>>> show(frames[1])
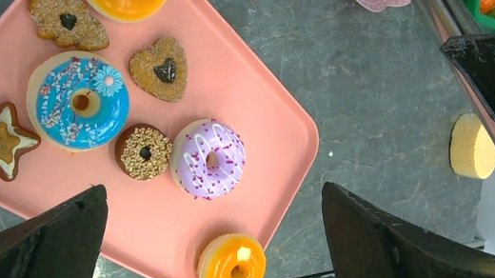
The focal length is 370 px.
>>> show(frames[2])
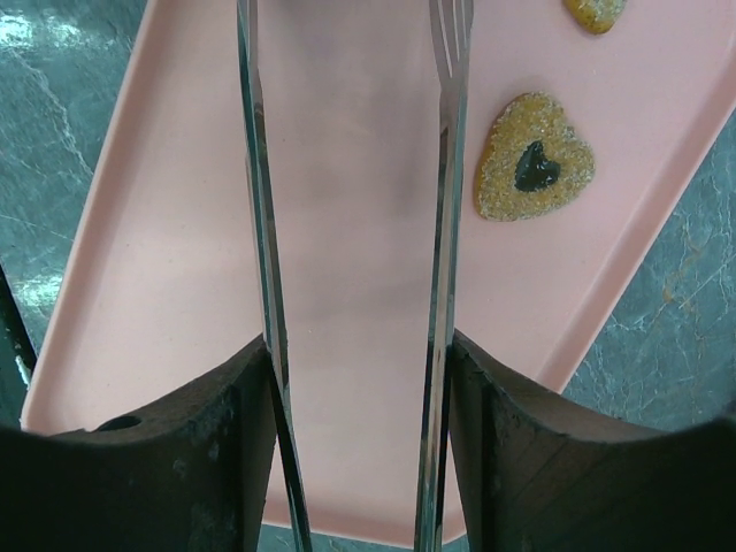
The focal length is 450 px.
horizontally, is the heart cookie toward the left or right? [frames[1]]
left

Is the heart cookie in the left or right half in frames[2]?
right

